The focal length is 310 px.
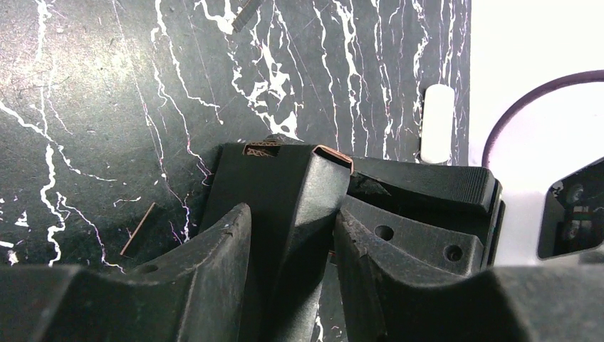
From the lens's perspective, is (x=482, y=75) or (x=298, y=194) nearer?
(x=298, y=194)

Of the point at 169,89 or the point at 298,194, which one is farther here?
the point at 169,89

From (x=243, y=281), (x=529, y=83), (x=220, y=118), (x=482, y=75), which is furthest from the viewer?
(x=482, y=75)

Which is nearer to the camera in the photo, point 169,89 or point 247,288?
point 247,288

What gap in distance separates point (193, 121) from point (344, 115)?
0.502ft

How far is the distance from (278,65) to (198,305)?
185 mm

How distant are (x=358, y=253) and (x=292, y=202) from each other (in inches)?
2.16

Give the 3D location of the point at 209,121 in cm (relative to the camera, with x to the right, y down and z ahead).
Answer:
(-5.2, -3.2, 18.5)

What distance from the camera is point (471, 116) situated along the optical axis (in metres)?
0.61

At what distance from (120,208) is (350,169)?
0.12m

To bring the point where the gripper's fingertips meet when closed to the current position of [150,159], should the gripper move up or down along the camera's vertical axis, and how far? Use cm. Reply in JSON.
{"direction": "up", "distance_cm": 2.5}

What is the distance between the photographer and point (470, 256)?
0.459 feet

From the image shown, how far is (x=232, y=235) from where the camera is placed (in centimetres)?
10.5

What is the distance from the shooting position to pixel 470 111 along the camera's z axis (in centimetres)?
61.3

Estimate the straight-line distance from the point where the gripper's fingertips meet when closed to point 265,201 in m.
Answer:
0.01

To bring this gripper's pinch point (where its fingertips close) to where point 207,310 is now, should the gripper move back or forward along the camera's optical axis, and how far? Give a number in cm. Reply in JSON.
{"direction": "back", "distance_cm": 7.3}

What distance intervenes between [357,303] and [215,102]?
5.56 inches

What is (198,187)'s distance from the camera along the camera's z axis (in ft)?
0.60

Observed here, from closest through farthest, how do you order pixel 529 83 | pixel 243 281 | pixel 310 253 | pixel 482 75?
pixel 243 281, pixel 310 253, pixel 529 83, pixel 482 75

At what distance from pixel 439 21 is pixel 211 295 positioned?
487 millimetres

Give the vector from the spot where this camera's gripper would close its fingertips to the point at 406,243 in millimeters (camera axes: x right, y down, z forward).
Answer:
(57, 17, 4)

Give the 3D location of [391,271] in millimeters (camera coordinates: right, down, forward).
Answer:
(22, 22, 70)

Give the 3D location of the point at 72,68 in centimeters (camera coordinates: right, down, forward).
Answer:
(-9.7, -4.6, 13.2)

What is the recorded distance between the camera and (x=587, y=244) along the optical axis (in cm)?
12.4

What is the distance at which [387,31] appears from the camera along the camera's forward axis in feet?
1.08

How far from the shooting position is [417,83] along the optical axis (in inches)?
15.65

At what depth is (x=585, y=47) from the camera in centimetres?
48.1
